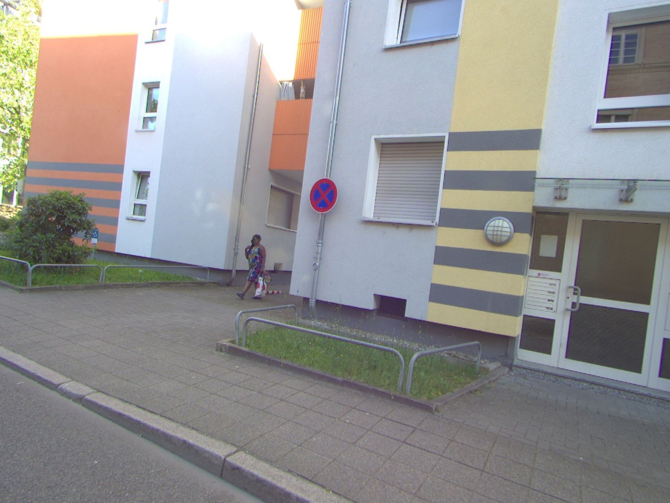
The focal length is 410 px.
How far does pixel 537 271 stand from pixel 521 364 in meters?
1.30

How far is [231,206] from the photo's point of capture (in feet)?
38.7

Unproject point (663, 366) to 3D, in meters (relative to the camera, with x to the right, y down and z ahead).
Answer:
(4.13, 1.39, 5.25)

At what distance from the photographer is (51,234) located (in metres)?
9.14

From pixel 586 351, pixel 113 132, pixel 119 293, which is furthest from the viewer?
pixel 113 132

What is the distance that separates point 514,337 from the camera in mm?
5733

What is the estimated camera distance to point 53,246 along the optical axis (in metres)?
9.12

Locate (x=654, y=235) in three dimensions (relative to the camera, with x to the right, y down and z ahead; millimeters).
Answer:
(4986, -233, 6565)

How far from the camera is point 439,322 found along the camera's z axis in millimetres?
6247

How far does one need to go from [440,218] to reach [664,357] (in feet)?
10.8

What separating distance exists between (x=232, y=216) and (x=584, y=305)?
29.6ft

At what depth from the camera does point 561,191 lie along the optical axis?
18.2 feet

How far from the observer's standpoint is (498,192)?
5.95m

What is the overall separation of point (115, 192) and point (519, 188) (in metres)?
12.8

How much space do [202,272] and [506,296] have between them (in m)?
9.13

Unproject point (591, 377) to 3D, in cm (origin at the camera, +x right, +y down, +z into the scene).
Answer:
(343, 162, 557)

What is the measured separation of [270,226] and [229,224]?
2610 mm

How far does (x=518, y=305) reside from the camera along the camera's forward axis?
5.73m

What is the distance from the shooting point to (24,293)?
25.4 feet

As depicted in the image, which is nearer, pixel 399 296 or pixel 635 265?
pixel 399 296

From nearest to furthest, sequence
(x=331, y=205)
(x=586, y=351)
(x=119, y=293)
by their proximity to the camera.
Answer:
1. (x=586, y=351)
2. (x=331, y=205)
3. (x=119, y=293)

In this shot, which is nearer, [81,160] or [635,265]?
[635,265]

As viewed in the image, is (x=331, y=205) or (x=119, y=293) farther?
(x=119, y=293)
